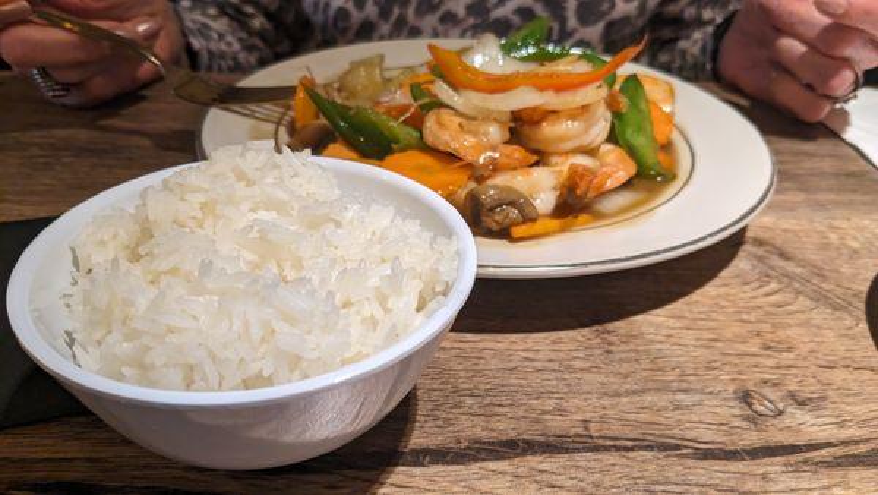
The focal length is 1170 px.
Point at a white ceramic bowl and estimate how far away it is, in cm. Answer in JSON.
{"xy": [252, 409], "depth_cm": 34.0}
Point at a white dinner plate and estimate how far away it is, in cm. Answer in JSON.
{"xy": [606, 246], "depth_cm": 46.0}
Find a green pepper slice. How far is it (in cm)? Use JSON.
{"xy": [638, 131], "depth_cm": 53.8}
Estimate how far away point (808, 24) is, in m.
0.604
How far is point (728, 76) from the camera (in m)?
0.681
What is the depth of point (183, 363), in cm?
34.6
